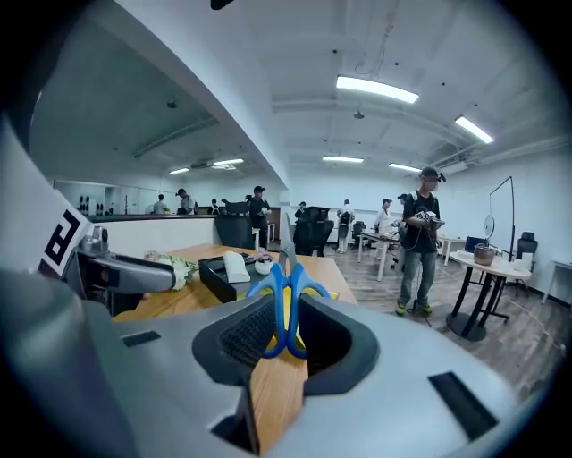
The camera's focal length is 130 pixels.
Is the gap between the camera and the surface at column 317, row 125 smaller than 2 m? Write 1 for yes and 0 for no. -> 0
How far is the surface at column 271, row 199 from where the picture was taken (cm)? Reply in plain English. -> The surface at column 271, row 199 lies at roughly 509.3 cm from the camera.
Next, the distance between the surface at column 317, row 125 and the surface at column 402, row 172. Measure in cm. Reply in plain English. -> The surface at column 317, row 125 and the surface at column 402, row 172 are 382.4 cm apart.
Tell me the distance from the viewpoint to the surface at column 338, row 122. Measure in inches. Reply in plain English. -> The depth of the surface at column 338, row 122 is 108.4 in.
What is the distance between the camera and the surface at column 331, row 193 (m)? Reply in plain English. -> The z-distance from the camera to the surface at column 331, row 193 is 4.776 m.
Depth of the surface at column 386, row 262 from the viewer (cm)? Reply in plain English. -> The z-distance from the camera to the surface at column 386, row 262 is 292.3 cm.
